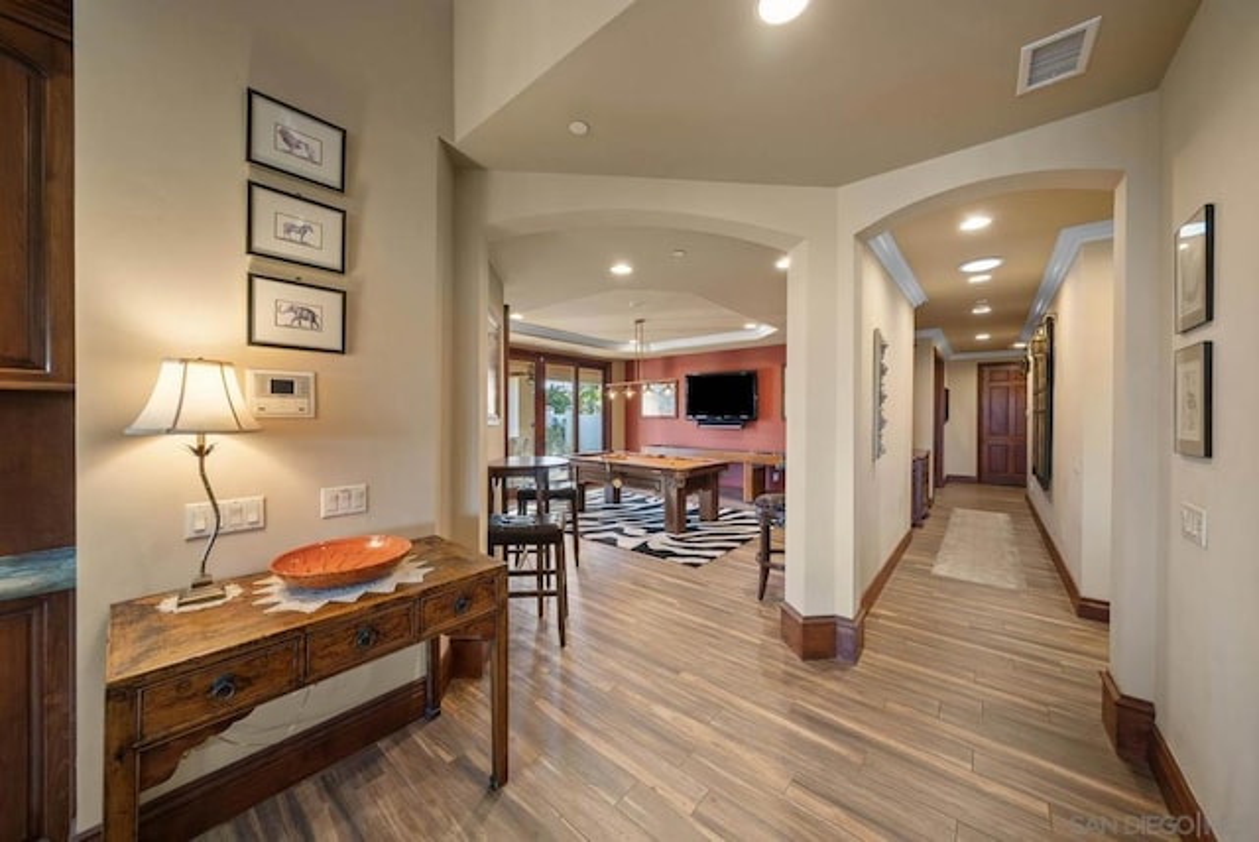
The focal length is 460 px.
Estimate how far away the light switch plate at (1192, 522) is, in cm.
148.4
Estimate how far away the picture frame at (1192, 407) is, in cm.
145.6
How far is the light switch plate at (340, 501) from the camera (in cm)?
187.8
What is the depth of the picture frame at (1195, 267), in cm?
143.8
